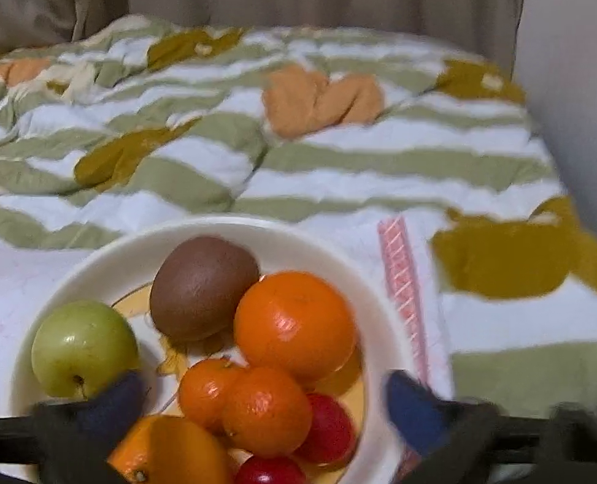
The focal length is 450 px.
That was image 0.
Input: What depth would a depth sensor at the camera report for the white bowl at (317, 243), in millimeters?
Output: about 251 millimeters
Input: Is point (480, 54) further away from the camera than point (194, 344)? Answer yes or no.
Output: yes
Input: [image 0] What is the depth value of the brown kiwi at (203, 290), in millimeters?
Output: about 222 millimeters
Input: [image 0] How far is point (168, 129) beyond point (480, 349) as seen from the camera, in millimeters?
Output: about 369 millimeters
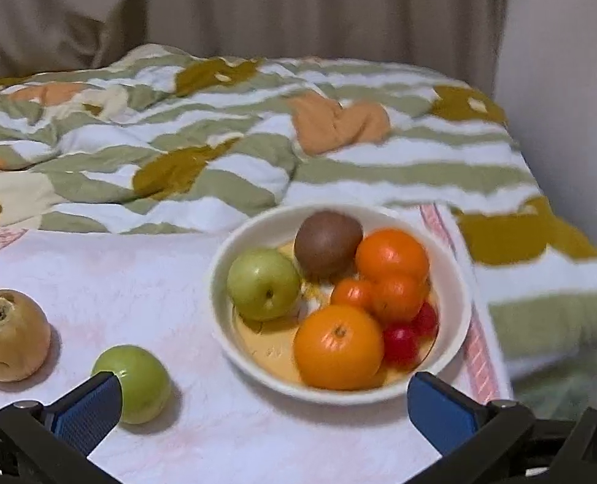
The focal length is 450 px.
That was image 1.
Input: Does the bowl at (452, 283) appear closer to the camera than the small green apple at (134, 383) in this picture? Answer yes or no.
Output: no
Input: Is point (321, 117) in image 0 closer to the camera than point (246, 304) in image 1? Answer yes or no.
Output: no
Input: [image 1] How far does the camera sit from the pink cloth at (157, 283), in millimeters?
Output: about 378 millimeters
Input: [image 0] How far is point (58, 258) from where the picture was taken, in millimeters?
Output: about 311 millimeters
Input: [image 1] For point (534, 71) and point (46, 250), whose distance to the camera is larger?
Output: point (534, 71)
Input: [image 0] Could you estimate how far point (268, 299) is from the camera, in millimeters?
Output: about 208 millimeters
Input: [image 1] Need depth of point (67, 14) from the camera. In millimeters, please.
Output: about 1134 millimeters
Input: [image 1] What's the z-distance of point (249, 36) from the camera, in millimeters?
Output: about 1352 millimeters
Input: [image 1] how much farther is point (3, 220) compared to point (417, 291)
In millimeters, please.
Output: about 419 millimeters
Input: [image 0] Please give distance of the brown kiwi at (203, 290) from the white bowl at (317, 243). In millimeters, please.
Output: about 68 millimeters
